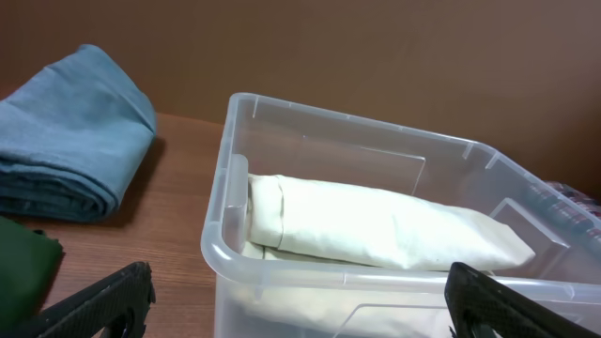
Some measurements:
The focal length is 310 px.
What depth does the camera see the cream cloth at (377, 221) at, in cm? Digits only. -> 32.2
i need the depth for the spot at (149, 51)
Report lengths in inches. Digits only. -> 20.3
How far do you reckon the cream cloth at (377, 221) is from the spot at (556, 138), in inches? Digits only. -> 26.0
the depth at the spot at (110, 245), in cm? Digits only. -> 28.9
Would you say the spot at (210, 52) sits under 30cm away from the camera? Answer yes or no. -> No.
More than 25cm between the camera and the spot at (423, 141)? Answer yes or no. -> Yes.
